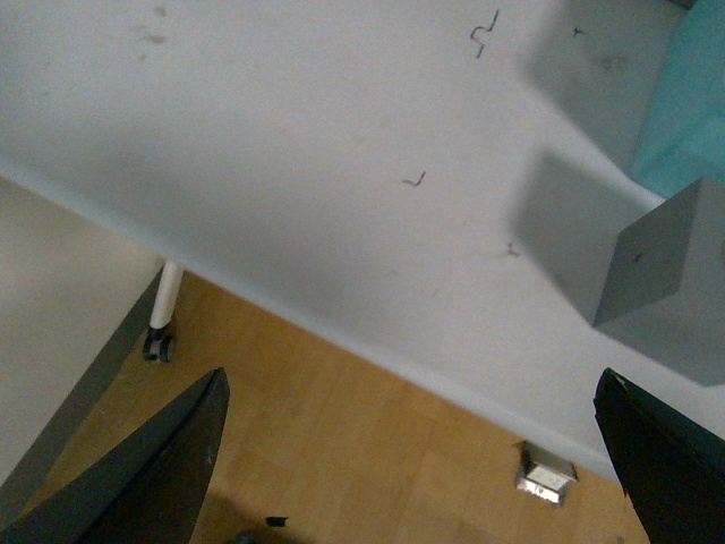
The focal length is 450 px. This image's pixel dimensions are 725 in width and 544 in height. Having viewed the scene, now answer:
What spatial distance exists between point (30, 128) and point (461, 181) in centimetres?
31.6

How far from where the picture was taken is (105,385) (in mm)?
989

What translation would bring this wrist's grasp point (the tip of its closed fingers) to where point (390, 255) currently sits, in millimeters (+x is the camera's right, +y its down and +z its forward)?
(11, -38, 218)

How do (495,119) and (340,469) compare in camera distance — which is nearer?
(495,119)

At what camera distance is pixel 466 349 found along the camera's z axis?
30.1 centimetres

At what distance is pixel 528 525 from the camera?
1.030m

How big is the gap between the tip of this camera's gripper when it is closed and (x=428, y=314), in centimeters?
20.8

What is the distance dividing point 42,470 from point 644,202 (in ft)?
3.578

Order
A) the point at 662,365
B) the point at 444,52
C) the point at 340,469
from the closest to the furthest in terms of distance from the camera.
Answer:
the point at 662,365 < the point at 444,52 < the point at 340,469

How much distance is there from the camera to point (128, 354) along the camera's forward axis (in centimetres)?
102.5

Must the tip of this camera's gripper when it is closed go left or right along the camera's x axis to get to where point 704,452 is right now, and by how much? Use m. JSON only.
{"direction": "right", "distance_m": 0.047}

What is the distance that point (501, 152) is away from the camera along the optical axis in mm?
367

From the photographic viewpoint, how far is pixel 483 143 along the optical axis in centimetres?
36.8

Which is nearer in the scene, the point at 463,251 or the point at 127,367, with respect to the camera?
the point at 463,251

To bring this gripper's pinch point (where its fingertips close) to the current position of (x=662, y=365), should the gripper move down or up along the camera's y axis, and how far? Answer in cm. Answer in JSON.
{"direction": "down", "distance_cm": 4.0}

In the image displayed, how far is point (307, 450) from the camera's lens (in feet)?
3.326

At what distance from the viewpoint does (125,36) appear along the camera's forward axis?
0.359m

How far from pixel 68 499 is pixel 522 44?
0.473m

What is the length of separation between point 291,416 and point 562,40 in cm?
88.8

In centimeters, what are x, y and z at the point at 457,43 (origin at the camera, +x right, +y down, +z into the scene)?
(8.5, -21.3, 40.6)

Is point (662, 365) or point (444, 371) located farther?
point (662, 365)

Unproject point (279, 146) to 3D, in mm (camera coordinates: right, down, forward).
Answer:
(-63, -100, 341)

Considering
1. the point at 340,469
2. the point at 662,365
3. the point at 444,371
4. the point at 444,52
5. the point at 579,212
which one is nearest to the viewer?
the point at 444,371

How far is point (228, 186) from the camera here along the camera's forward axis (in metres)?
0.322

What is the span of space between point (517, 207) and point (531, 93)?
0.122 m

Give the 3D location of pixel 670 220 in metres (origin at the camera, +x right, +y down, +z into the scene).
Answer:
(0.199, -0.038, 0.290)

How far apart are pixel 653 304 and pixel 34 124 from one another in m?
0.428
